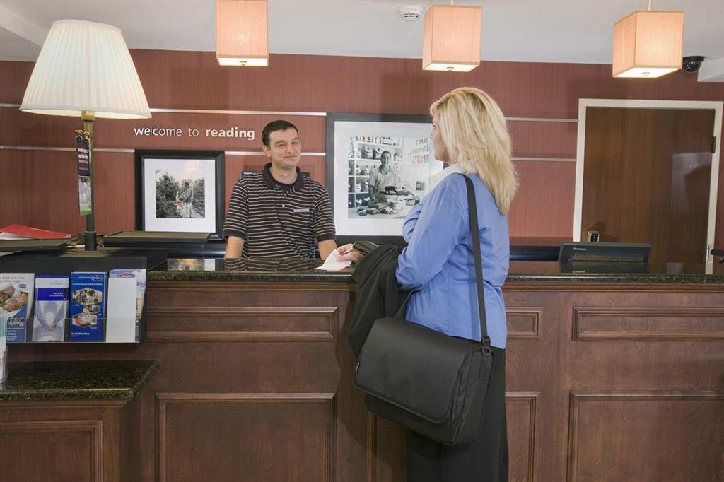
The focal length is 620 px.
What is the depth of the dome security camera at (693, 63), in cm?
514.1
